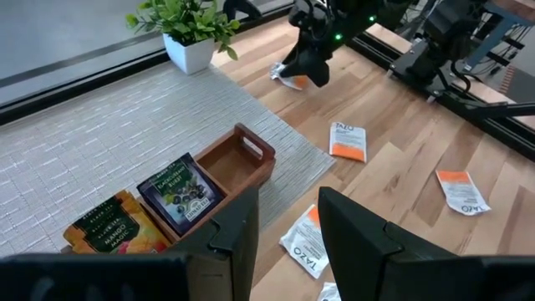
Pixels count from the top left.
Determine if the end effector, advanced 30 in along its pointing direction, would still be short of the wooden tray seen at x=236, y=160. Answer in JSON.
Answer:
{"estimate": false}
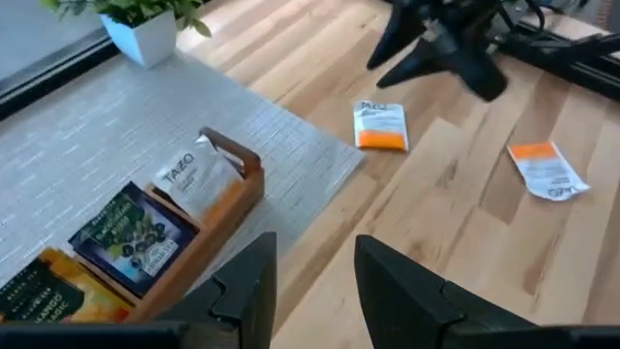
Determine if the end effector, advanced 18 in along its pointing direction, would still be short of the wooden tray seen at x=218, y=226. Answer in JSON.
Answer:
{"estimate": false}
